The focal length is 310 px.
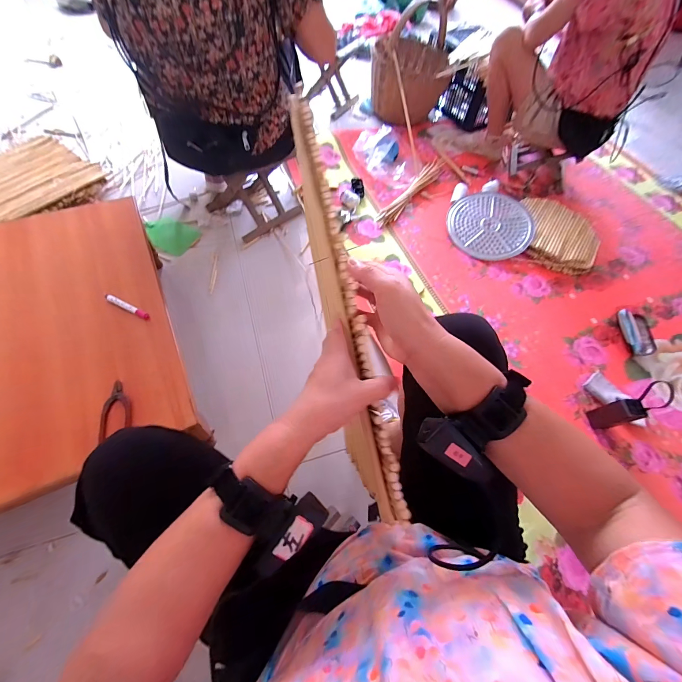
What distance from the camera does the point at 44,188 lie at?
1.156 m

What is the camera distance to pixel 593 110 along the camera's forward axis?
1.181 m

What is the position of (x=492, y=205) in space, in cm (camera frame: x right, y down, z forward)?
(61.2, -54.6, 126.1)

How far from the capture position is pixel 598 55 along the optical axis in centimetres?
109.6

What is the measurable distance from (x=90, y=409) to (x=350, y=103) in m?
1.892

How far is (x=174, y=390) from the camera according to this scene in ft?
2.044

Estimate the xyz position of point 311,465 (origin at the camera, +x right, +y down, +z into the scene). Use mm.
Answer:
(-71, 299, 750)

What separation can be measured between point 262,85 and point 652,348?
1363mm

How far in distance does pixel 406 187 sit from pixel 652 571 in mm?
1449

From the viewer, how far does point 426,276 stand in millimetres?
1139

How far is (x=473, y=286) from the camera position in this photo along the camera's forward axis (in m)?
1.122

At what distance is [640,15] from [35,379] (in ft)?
6.478

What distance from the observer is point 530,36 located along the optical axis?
1.148 m

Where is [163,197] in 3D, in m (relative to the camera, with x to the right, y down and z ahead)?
(-0.706, -0.570, 1.239)

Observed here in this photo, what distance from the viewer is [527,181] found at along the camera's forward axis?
57.03 inches

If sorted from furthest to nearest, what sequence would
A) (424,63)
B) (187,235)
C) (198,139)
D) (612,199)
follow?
(424,63) > (612,199) > (187,235) > (198,139)

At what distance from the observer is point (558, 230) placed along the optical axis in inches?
48.87

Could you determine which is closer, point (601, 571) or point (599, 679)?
point (599, 679)

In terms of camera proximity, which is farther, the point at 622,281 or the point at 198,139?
the point at 622,281

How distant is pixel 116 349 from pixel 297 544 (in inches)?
23.77

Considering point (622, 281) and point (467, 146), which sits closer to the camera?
point (622, 281)

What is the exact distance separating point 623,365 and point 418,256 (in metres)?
0.743

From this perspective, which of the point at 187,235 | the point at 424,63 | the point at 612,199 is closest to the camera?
the point at 187,235
